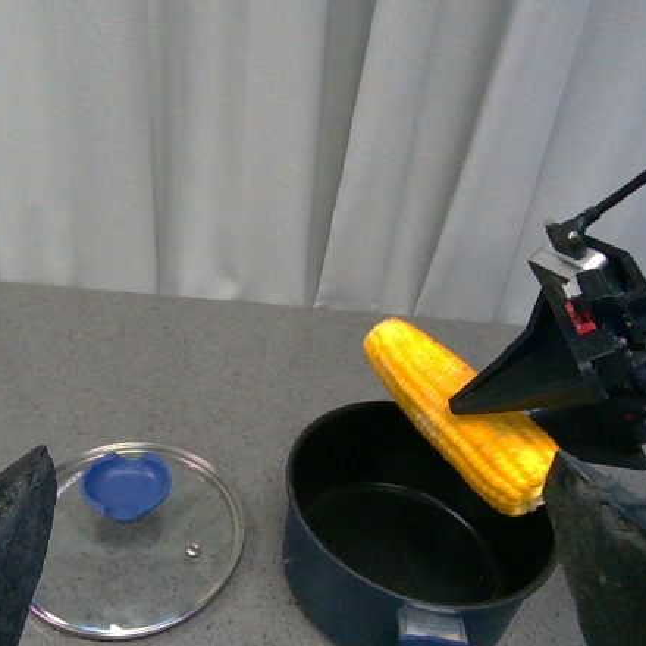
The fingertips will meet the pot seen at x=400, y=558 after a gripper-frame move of 0.10 meters to the right, 0.26 meters down and 0.21 meters forward.
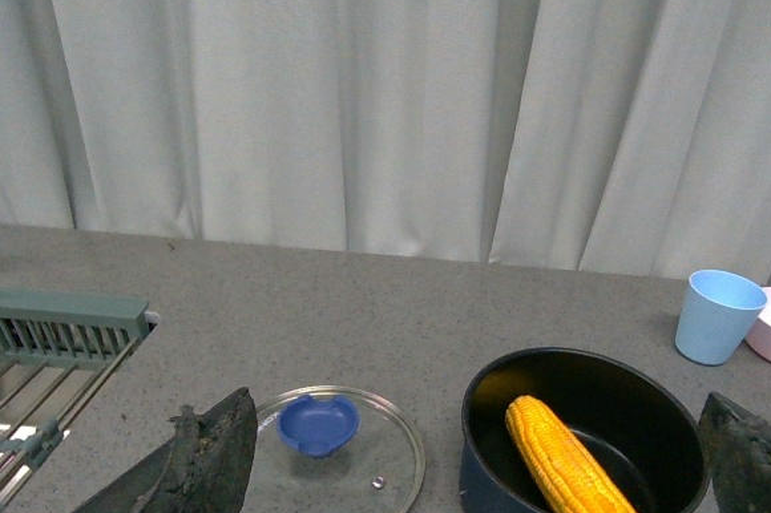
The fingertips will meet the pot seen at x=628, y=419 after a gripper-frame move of 0.16 meters to the right, 0.22 meters down and 0.25 meters forward.
